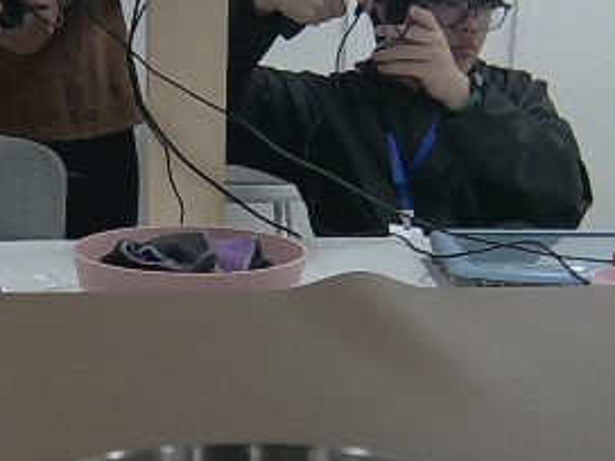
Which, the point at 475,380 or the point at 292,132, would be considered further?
the point at 292,132

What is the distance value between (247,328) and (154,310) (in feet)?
0.223

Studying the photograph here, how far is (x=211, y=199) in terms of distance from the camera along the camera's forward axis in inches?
51.13

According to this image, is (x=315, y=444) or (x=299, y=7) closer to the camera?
(x=315, y=444)

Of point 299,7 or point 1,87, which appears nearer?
point 299,7

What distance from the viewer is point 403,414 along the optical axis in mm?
500

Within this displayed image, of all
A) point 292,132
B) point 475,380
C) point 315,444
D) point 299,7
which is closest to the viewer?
point 315,444

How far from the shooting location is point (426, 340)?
0.619 m

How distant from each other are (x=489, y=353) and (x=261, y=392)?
5.84 inches

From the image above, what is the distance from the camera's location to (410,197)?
1.540 metres

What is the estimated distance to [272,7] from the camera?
1364 millimetres

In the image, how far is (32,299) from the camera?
0.668 metres

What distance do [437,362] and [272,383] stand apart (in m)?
0.100

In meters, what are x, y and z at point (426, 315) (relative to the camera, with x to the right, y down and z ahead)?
(0.073, 0.053, 0.672)

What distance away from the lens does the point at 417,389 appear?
21.00 inches

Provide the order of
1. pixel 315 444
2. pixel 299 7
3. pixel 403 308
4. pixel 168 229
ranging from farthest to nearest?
pixel 299 7, pixel 168 229, pixel 403 308, pixel 315 444

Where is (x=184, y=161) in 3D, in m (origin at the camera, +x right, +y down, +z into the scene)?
(-0.150, -0.084, 1.285)

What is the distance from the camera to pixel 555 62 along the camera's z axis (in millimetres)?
2766

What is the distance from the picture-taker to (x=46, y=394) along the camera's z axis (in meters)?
0.497

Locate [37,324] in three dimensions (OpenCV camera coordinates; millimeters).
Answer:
(-160, 55, 612)

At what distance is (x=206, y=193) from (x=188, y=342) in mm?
715

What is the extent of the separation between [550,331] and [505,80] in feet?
3.726

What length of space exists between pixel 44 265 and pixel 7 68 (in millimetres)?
485
